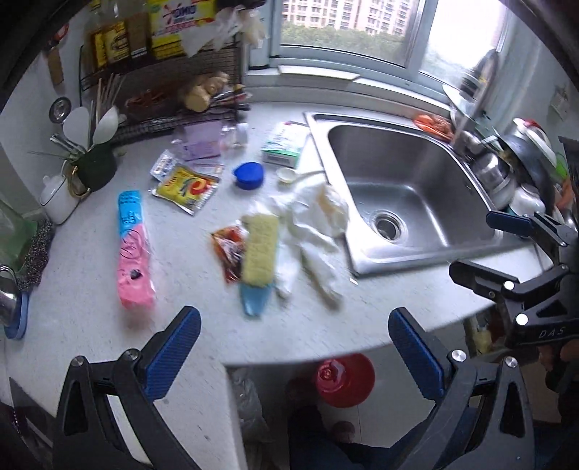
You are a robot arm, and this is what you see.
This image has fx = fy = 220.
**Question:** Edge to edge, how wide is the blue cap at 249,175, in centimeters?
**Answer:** About 4.4cm, judging by the image.

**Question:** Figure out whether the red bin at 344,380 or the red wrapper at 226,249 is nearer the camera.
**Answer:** It's the red wrapper.

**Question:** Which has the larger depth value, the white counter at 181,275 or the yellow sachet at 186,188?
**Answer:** The yellow sachet sits farther back.

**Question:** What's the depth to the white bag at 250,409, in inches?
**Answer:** About 24.3in from the camera.

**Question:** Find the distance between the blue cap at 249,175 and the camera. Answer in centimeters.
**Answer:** Somewhere near 31.0cm.

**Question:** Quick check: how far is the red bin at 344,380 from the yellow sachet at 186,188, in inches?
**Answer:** It's about 35.8in.

